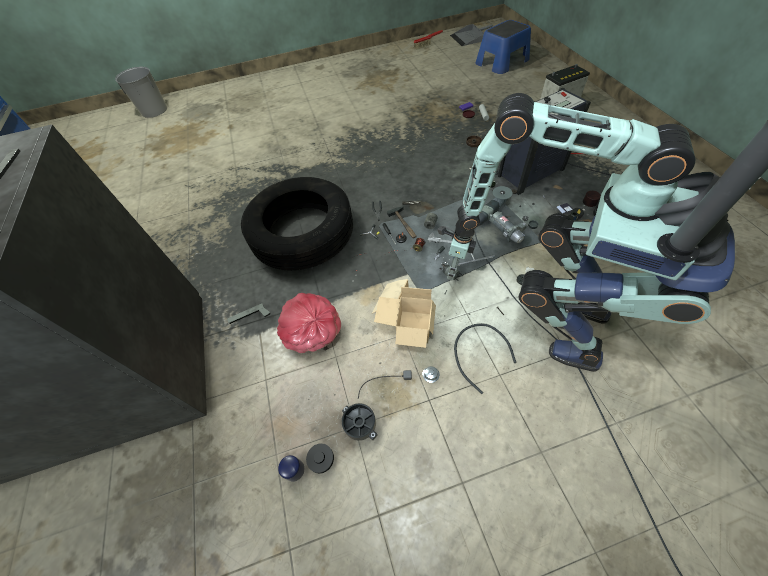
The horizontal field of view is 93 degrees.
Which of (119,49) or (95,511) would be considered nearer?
(95,511)

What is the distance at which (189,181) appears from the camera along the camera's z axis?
231.3cm

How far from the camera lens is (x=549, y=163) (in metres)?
1.992

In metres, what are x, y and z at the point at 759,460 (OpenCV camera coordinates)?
(1.250, 0.574, 1.223)

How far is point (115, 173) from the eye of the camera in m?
2.421

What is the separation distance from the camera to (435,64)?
2942 mm

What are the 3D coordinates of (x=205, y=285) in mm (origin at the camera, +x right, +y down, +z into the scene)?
(-886, -12, 1825)

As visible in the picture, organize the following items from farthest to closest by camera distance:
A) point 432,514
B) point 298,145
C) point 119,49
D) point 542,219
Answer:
1. point 119,49
2. point 298,145
3. point 542,219
4. point 432,514

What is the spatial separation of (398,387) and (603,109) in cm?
230.8

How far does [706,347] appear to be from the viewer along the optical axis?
145.6cm

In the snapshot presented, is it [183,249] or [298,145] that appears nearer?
[183,249]

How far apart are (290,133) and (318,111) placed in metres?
0.306

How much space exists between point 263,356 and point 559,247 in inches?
49.93

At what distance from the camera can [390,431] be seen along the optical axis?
136.4 cm

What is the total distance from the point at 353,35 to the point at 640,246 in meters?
3.119

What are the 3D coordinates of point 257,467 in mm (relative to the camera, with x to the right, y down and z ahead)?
(-457, 648, 1327)

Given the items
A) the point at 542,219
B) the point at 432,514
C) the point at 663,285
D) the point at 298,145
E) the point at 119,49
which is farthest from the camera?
the point at 119,49

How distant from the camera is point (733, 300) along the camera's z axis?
156.4 centimetres

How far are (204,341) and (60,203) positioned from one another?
2.664 feet

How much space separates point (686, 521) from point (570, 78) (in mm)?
2349

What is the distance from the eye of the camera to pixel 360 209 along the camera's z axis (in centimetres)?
205.3

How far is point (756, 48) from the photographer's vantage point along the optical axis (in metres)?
1.695

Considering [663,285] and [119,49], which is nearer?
[663,285]
